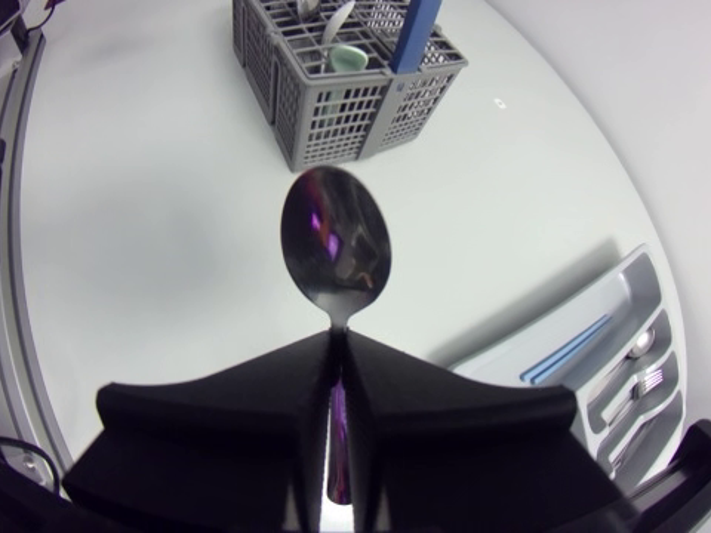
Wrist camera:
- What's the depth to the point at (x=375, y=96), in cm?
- around 22.5 cm
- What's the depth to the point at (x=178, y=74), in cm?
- around 30.3 cm
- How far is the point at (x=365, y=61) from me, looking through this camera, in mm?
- around 179 mm
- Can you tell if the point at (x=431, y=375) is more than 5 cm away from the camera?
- yes
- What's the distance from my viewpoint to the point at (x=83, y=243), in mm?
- around 231 mm
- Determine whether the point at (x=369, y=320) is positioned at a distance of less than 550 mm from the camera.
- yes
